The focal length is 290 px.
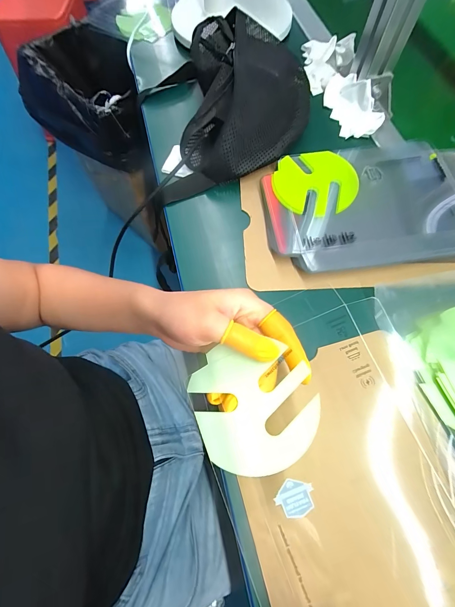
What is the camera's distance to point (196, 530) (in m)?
0.36

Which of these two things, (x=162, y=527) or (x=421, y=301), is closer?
(x=421, y=301)

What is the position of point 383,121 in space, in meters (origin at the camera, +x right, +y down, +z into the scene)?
(0.216, -0.252, 0.396)

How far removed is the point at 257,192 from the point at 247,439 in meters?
0.28

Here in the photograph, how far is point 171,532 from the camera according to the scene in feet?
1.15

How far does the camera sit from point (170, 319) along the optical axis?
0.708 feet

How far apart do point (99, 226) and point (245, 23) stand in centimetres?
113.7

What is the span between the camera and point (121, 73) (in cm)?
86.3

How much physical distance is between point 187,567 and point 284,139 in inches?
20.90

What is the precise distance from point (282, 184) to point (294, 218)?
0.05 m

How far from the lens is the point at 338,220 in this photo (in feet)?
1.04

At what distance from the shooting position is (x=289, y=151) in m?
0.35

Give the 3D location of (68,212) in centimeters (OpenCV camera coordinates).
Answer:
(-74.8, -42.6, 134.4)

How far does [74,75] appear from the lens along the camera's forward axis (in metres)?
0.92

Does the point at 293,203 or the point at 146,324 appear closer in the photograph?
the point at 146,324

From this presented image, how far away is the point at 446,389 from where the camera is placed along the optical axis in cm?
25.7

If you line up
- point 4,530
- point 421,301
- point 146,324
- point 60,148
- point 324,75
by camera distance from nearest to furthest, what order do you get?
point 4,530 < point 146,324 < point 421,301 < point 324,75 < point 60,148

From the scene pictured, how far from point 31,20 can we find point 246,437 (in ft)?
5.52

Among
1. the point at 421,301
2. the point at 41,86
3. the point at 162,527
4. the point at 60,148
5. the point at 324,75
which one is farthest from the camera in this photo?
the point at 60,148

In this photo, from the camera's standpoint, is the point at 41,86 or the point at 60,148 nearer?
the point at 41,86

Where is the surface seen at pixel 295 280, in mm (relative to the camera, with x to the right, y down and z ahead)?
(74, -25, 310)

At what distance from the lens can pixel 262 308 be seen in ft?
0.73

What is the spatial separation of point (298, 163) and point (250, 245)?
0.12 metres
